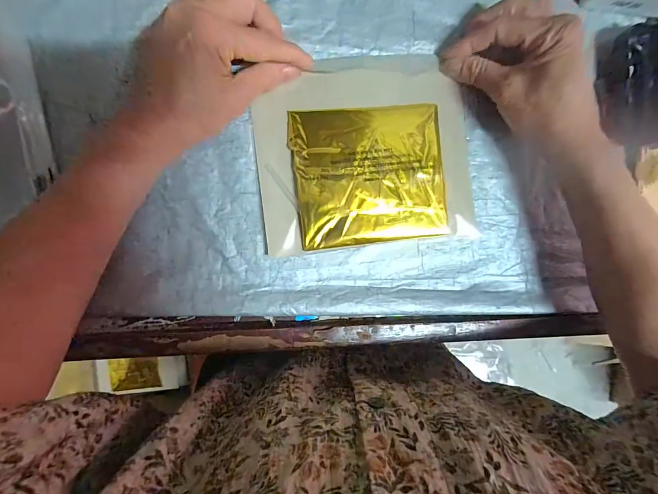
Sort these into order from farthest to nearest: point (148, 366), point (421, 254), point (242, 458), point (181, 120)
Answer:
point (148, 366)
point (421, 254)
point (181, 120)
point (242, 458)

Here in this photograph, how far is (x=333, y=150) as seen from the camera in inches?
11.56

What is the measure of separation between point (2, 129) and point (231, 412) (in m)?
0.284

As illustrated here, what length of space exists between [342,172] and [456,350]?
40.82 inches

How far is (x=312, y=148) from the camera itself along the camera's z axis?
0.292 m

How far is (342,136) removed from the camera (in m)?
0.294

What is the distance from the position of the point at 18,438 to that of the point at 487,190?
0.391 meters

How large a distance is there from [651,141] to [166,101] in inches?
16.83

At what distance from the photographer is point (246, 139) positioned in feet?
0.956

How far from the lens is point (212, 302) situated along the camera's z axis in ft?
0.955

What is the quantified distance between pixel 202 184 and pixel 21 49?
163mm

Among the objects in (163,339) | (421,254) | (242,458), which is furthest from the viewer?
(421,254)

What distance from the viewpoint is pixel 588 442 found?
241mm

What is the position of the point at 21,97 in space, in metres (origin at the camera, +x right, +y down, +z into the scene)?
(-0.237, -0.115, 0.259)

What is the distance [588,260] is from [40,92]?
476 millimetres

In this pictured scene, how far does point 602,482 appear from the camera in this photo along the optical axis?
8.53 inches

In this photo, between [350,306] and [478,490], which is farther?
[350,306]

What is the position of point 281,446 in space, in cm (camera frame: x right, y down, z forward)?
(-2.9, 12.3, 20.7)

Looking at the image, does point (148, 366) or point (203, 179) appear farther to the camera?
point (148, 366)

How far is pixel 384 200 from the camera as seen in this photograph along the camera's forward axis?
298 millimetres

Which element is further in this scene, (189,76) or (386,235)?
(386,235)

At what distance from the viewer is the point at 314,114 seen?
291 mm

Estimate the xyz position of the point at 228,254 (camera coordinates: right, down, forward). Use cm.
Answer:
(-8.9, 0.6, 29.5)
